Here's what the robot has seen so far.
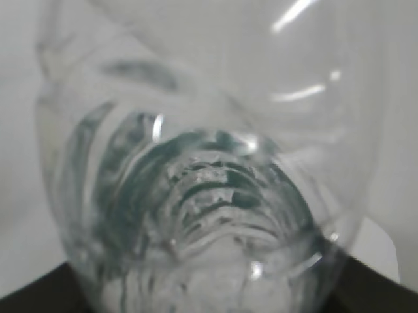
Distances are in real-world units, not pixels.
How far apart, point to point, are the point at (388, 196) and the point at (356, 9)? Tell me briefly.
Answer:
I'd say 258 millimeters.
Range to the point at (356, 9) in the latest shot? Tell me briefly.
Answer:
Somewhere near 339 millimeters.
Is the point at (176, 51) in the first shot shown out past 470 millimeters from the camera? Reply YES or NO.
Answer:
NO
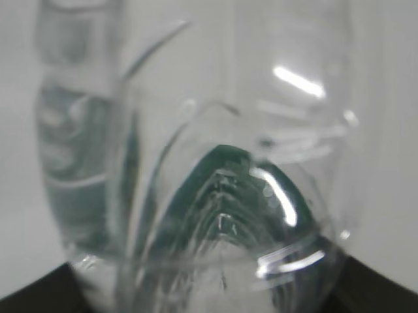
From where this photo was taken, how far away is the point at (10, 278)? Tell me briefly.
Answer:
Its depth is about 346 millimeters.
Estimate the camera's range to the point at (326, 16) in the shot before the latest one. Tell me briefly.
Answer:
About 345 millimeters.
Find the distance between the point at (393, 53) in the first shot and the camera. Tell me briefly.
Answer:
About 353 millimeters.
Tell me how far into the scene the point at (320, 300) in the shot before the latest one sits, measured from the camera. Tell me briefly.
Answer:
Close to 71 millimeters.
